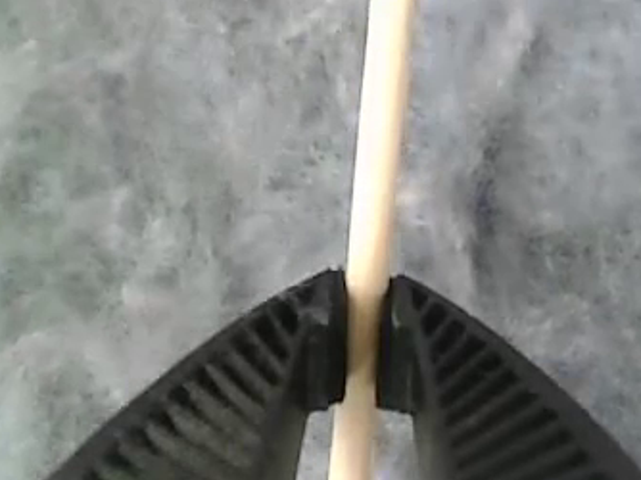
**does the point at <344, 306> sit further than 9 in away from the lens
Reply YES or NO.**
NO

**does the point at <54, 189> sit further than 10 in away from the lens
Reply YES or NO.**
NO

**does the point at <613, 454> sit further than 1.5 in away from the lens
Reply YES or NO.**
YES

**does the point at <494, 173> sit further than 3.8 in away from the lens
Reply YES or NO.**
YES

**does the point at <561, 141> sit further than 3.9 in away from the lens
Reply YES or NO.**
YES

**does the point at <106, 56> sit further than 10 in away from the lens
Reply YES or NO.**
NO

